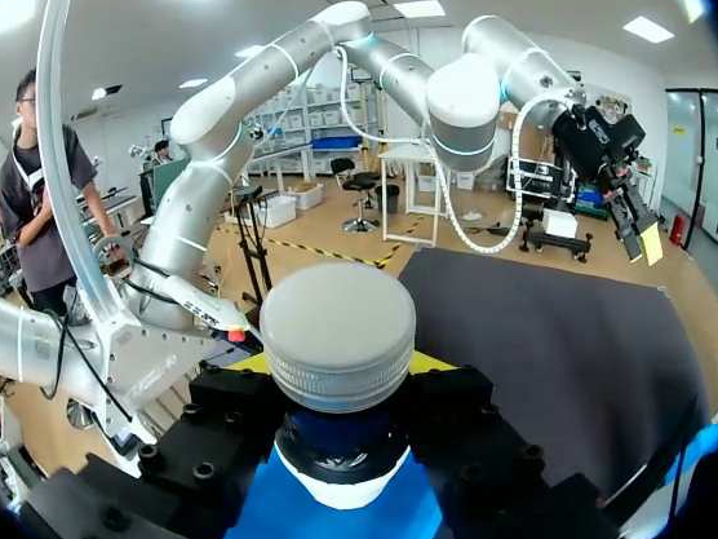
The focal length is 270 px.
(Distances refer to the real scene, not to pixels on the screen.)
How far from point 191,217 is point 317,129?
430.6cm

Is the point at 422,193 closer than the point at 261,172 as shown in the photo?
Yes

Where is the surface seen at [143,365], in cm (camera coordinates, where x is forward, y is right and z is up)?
(30.3, -32.6, -15.4)

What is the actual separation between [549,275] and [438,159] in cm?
32.5

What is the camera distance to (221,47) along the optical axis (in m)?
2.608

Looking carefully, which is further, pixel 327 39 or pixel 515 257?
pixel 515 257

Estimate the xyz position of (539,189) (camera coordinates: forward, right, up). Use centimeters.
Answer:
(275.4, 225.0, 95.2)

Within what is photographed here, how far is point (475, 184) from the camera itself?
11.675ft

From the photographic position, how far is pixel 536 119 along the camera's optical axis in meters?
0.234

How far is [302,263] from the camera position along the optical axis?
6.800 ft

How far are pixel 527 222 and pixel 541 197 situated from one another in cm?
111.6

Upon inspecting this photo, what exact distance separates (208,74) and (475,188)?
509.8 centimetres

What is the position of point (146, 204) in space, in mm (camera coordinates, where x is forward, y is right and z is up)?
(1402, -1439, 411)

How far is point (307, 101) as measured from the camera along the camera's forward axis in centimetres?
382.3

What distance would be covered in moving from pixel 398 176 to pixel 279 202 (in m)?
1.743

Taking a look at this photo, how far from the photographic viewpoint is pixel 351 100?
3421 millimetres

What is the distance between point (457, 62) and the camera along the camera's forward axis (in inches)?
10.34

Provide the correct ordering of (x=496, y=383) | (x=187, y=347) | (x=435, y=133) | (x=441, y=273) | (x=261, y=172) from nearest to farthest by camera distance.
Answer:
(x=496, y=383), (x=435, y=133), (x=187, y=347), (x=441, y=273), (x=261, y=172)

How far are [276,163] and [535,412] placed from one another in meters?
3.868

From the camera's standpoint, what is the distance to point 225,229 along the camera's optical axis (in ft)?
9.202

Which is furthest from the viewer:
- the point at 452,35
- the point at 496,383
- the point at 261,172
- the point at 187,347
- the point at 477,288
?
the point at 261,172

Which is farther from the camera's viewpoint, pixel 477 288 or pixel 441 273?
pixel 441 273

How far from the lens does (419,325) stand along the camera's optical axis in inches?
15.29
